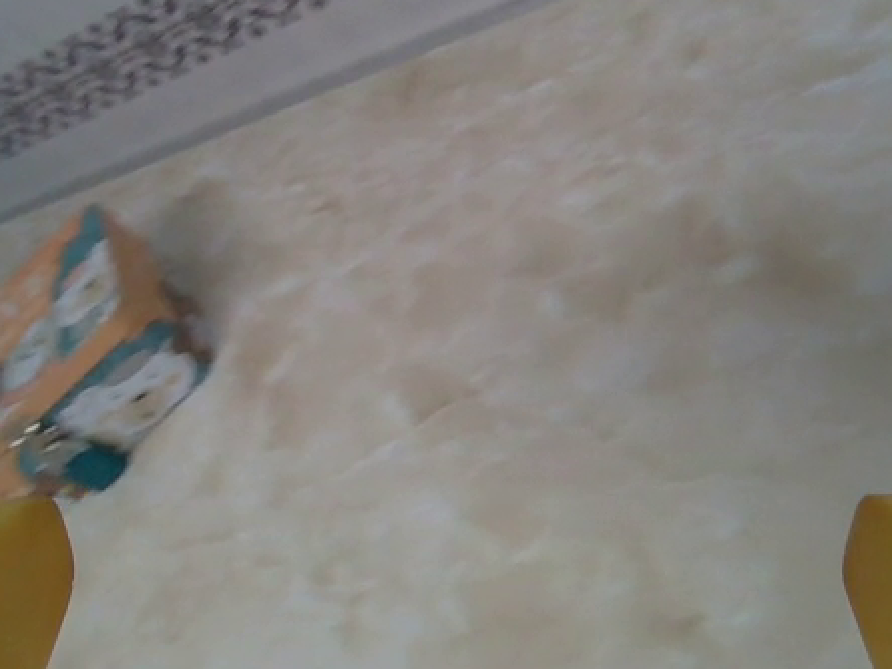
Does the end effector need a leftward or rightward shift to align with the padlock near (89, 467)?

left

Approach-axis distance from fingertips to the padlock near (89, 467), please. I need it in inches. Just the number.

10.6

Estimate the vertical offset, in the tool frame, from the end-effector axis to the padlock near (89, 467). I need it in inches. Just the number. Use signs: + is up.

-9.1

